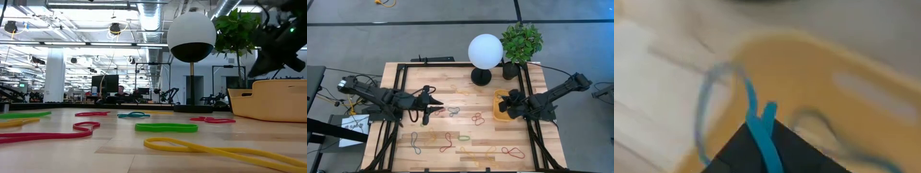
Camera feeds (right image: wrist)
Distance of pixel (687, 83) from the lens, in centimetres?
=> 24.8 centimetres.
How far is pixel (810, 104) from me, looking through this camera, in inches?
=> 8.8 inches.
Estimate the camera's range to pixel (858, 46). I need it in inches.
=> 9.9 inches.
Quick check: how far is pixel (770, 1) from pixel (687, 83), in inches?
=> 4.1 inches.
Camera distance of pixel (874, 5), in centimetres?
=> 26.8 centimetres.
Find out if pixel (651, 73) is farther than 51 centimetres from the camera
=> No.
